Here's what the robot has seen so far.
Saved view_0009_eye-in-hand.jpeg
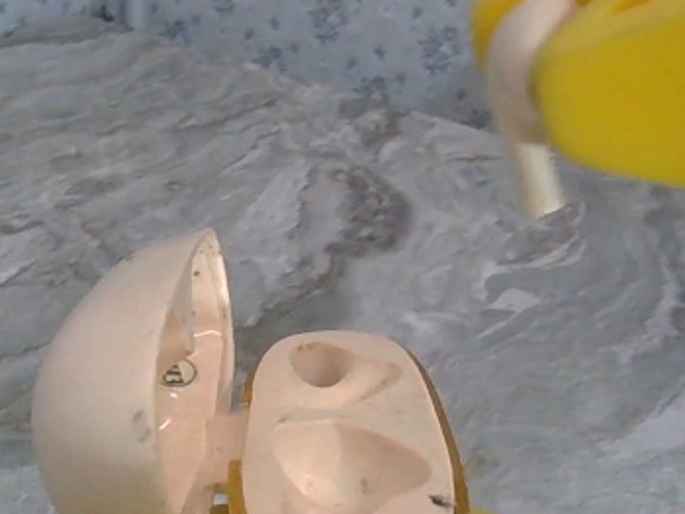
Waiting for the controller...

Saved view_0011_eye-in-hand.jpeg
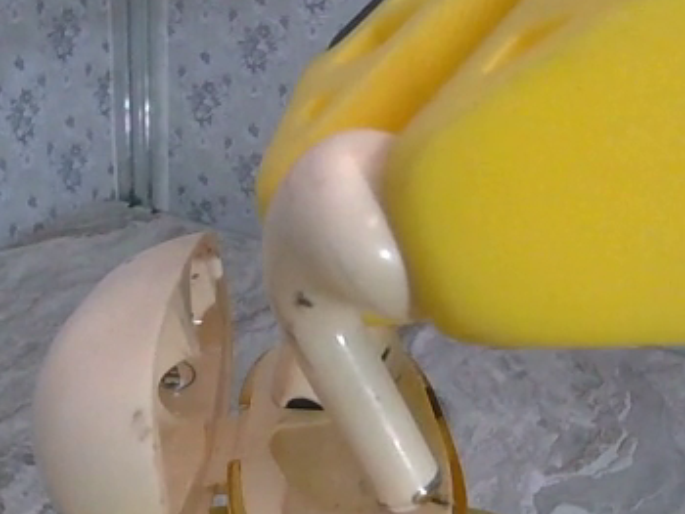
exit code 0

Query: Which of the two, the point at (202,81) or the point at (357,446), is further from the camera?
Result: the point at (202,81)
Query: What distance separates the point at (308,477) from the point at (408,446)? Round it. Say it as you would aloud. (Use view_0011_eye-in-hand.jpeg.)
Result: one centimetre
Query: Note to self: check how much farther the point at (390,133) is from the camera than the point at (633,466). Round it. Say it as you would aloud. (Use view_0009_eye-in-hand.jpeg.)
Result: twenty-seven centimetres
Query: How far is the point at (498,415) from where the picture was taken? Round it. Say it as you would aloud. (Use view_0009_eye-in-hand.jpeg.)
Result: thirty-eight centimetres
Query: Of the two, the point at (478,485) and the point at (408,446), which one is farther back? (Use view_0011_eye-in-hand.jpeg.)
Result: the point at (478,485)
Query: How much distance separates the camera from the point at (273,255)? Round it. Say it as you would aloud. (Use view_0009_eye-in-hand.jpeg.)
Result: forty-seven centimetres
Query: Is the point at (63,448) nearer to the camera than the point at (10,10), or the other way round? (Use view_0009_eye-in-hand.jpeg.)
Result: the point at (63,448)
